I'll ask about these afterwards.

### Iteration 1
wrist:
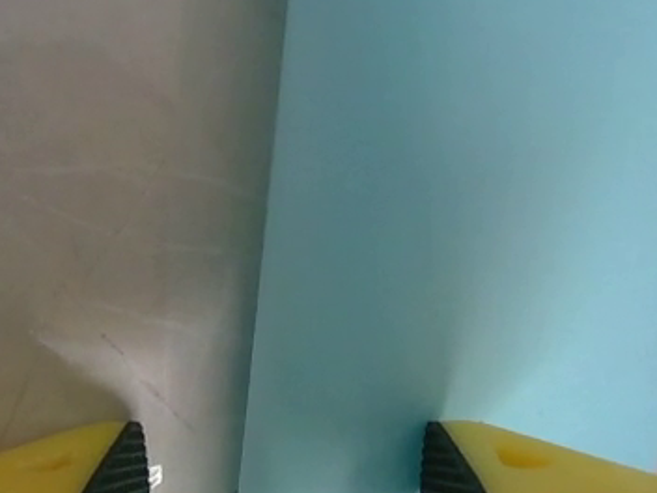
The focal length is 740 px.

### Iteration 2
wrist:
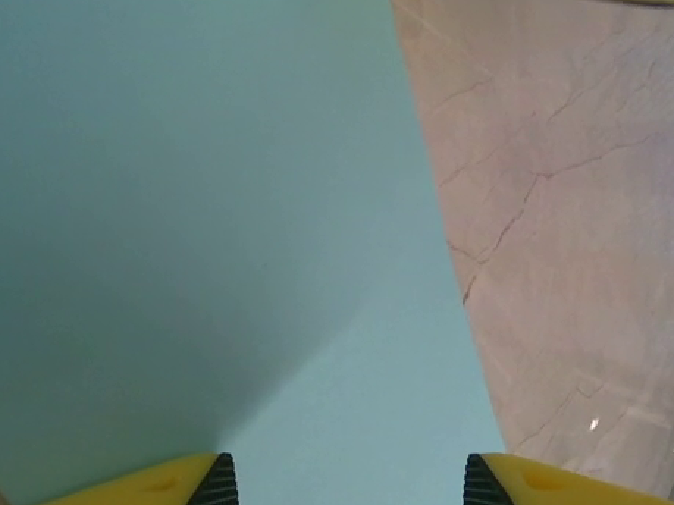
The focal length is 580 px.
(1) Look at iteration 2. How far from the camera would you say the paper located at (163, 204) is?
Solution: Roughly 3.3in.
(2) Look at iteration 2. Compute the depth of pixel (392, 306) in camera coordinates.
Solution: It's roughly 4.8in from the lens.
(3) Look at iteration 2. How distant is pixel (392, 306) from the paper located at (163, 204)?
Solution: I'd say 2.2in.
